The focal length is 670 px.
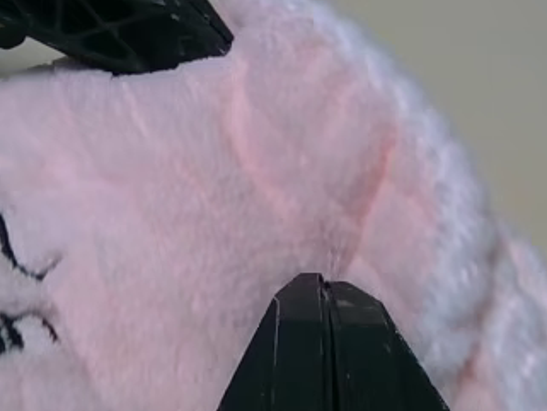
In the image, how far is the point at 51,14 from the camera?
0.579 ft

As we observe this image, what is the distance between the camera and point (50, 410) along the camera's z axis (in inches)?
4.08

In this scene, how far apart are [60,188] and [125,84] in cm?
4.1

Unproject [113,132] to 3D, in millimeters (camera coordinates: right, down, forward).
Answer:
(-36, -17, 153)

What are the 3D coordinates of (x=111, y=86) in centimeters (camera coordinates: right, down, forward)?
(-4.1, -3.0, 17.2)

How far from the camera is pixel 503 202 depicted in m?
0.184

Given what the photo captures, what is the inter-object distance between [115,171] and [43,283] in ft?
0.106

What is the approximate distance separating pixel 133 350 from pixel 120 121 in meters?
0.060

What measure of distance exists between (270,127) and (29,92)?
2.52 inches

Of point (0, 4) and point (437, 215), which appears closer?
point (437, 215)

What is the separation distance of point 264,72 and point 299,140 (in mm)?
21

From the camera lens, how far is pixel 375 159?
5.78 inches

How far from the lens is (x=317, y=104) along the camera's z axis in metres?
0.156

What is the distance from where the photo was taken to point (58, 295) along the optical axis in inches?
4.80

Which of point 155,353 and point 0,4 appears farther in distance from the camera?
point 0,4

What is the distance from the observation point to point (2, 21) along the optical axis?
0.592ft

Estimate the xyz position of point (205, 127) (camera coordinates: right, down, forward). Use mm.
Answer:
(-15, -18, 153)

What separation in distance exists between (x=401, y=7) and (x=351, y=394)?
221mm

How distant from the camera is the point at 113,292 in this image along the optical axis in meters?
0.124

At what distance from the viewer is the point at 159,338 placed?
0.119 metres

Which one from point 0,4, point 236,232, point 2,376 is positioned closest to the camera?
point 2,376

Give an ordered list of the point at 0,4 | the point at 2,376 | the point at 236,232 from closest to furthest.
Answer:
the point at 2,376 → the point at 236,232 → the point at 0,4
